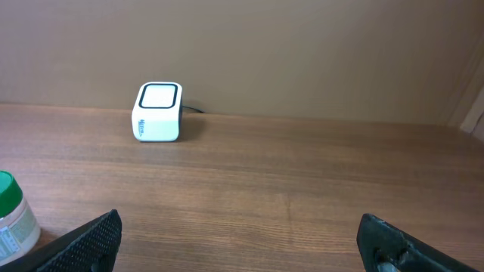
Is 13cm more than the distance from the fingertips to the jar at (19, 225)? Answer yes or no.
no
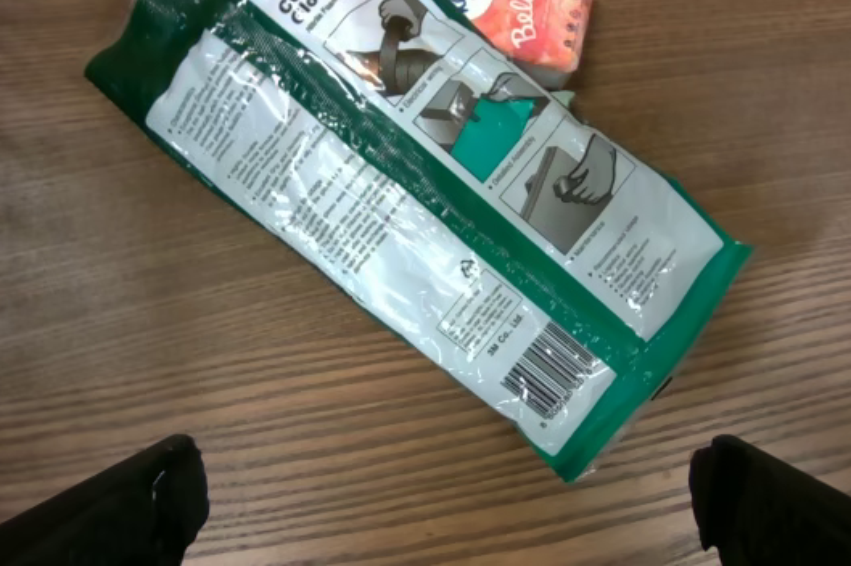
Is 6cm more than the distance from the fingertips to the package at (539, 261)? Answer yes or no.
no
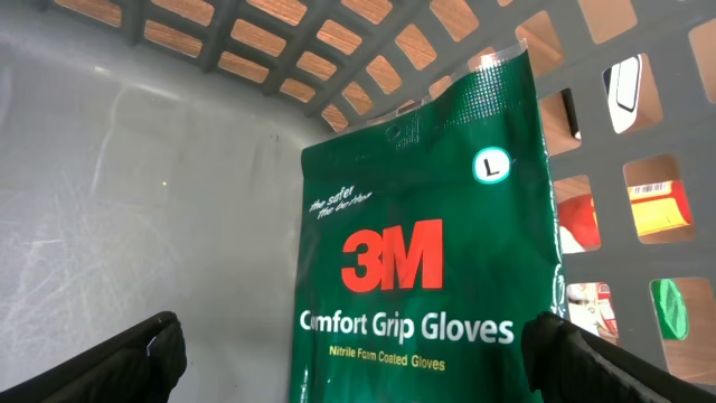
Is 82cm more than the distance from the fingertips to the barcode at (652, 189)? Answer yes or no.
yes
